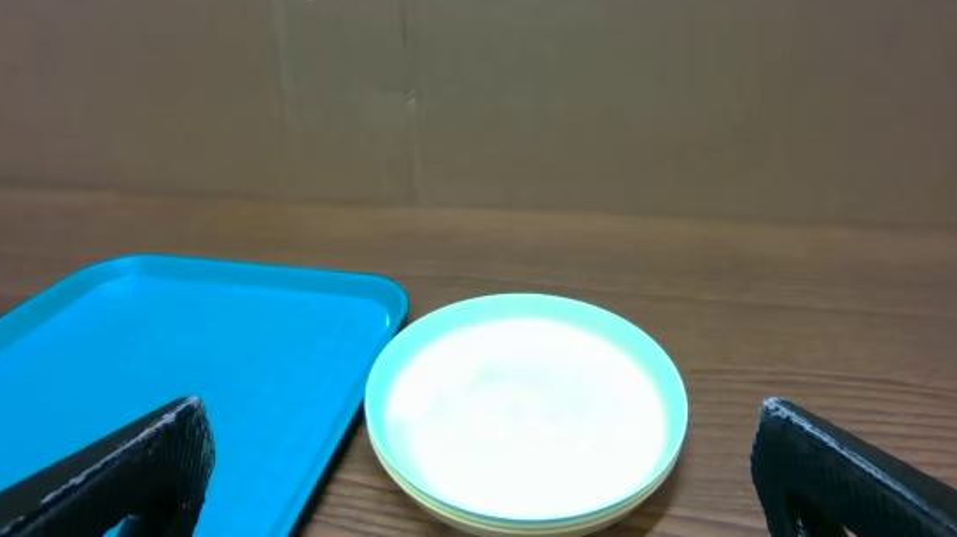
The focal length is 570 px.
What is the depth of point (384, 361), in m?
0.35
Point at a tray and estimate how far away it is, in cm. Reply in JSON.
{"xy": [160, 327], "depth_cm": 43.7}
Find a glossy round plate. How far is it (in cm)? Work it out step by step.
Location: (525, 397)
Endpoints: (366, 411), (686, 411)
Apparent span = 686 - 366 = 320 px
Physical span ~ 17.8 cm
Depth = focal length * physical span / apparent span = 570 * 17.8 / 320 = 31.7 cm
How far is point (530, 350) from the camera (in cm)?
38.6
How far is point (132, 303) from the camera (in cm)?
46.8
